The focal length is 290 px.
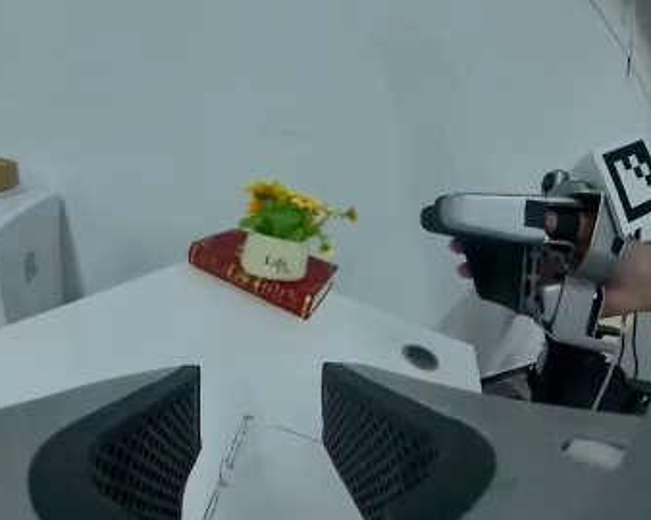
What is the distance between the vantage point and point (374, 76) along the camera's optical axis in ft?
2.274

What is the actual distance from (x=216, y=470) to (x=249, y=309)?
0.290 meters

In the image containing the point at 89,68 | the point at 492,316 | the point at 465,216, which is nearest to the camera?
the point at 465,216

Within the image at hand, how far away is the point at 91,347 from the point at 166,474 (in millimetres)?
342

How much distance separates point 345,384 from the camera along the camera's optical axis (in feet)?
0.302

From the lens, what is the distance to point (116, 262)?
652 mm

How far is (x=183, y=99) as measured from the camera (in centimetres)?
55.0

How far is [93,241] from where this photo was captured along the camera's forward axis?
1.983 feet

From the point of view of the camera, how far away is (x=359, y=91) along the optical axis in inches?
27.46

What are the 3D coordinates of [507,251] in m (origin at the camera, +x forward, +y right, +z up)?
(0.233, 0.152, 0.004)

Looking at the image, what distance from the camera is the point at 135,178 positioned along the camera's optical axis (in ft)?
1.918

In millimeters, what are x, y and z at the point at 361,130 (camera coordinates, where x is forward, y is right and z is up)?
(747, 105, 348)

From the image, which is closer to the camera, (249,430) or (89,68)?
(249,430)

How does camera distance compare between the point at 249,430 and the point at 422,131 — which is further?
the point at 422,131

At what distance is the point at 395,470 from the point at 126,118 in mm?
750

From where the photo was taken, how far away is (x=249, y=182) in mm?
697

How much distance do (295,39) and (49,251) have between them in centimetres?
79.9

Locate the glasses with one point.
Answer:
(218,480)
